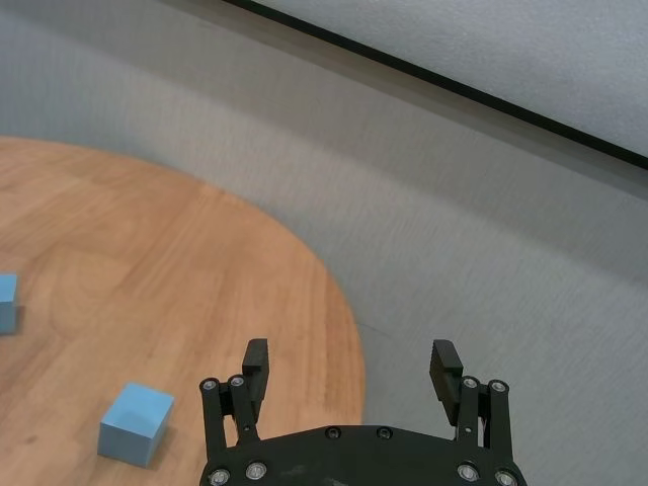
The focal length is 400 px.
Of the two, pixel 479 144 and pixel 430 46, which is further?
pixel 479 144

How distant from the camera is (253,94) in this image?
20.77 inches

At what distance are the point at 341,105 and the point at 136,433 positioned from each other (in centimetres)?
41.9

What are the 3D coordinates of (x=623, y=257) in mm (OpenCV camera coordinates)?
(367, 15, 485)

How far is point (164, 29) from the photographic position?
1.717 feet

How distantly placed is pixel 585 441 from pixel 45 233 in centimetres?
76.6

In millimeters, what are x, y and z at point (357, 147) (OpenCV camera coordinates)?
(44, -127, 519)

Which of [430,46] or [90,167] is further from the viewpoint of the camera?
[90,167]

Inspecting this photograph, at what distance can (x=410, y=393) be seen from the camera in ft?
2.130

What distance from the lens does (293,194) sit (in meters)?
0.569

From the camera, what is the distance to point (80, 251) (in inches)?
14.80

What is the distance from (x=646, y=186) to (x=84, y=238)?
2.002ft

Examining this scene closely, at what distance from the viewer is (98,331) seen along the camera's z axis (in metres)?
0.306

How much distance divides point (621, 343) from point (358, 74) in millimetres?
492

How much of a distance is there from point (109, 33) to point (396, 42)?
394mm

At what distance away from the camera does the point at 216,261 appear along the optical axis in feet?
1.423

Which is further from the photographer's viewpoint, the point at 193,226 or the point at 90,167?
the point at 90,167

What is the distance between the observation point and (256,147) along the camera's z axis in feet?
1.824

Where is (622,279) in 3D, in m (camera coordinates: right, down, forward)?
(0.374, 0.043, 0.495)

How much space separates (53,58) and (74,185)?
25.5cm

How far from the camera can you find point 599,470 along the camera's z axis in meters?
0.612

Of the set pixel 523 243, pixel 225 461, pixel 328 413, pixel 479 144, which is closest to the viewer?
pixel 225 461

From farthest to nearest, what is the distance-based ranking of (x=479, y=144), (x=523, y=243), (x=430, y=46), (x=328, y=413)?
(x=523, y=243) > (x=479, y=144) > (x=430, y=46) > (x=328, y=413)
